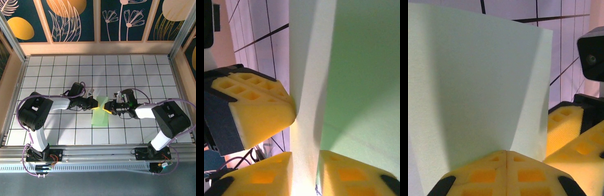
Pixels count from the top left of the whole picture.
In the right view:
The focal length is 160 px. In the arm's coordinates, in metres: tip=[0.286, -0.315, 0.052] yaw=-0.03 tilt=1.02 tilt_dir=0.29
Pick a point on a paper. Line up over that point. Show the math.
Paper: pixel (466, 82)
Spot straight below the gripper: (455, 141)
Gap right in the image ≈ -0.011 m (measured in the arm's xy plane; from this camera angle, the point appears right of the landing spot)
Gap up in the image ≈ 0.044 m
Image right, in the arm's axes = (cos(yaw), sin(yaw)) = (cos(-0.03), sin(-0.03)) = (1.000, -0.030)
Image up, in the arm's axes = (-sin(yaw), cos(yaw)) = (0.030, 1.000)
Move = gap right * image right + gap up * image up = -0.011 * (1.000, -0.030) + 0.044 * (0.030, 1.000) = (-0.010, 0.044) m
New position = tip + move = (0.286, -0.315) + (-0.010, 0.044) = (0.276, -0.271) m
Distance to move = sqrt((-0.010)^2 + 0.044^2) = 0.045 m
Lined up before the move (within 0.02 m)? 0.045 >= 0.02, so no
